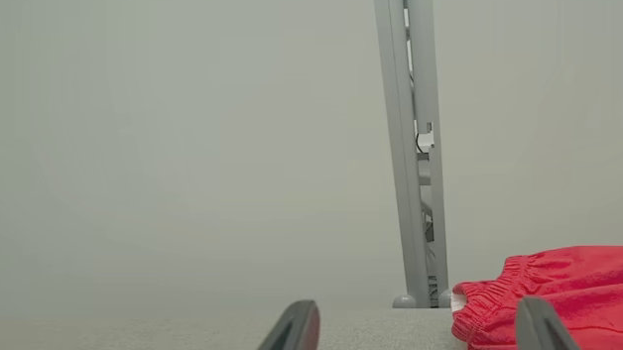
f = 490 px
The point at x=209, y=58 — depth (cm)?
Estimated at 75.5 centimetres.
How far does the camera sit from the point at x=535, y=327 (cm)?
Close to 8.6 centimetres.
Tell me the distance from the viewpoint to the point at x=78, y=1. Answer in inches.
It's about 31.2 inches away.
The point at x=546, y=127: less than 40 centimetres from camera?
no
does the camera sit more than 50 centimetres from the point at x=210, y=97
yes
